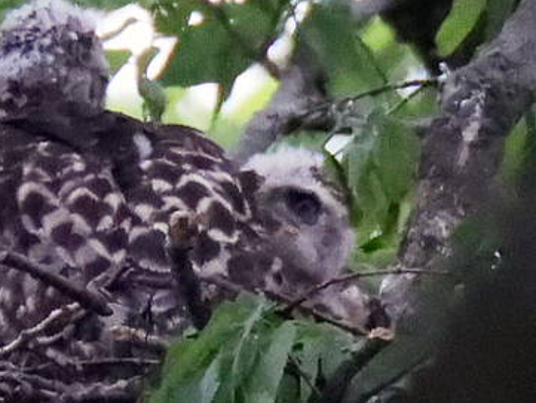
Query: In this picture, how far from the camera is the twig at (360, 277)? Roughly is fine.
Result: Around 228 cm
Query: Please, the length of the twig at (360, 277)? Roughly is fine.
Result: Around 15 cm
